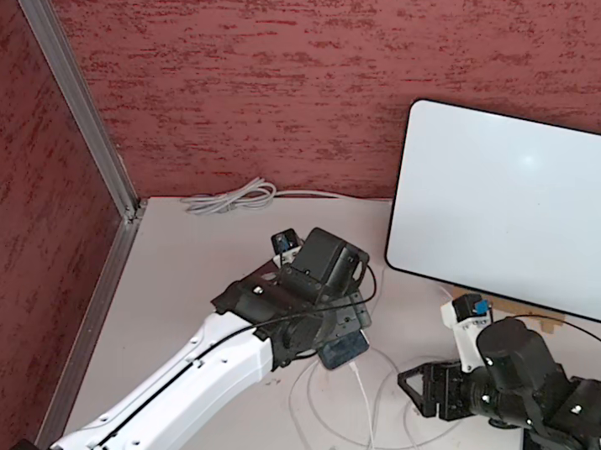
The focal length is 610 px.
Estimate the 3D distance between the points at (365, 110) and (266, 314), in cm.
63.7
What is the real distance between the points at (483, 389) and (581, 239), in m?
0.349
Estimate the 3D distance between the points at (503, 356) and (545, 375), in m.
0.049
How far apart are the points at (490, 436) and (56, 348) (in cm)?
73.0
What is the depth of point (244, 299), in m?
0.562
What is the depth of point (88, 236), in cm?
112.3
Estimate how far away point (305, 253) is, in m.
0.623
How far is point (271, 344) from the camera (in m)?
0.541
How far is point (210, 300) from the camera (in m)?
0.571
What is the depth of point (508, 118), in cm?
93.0
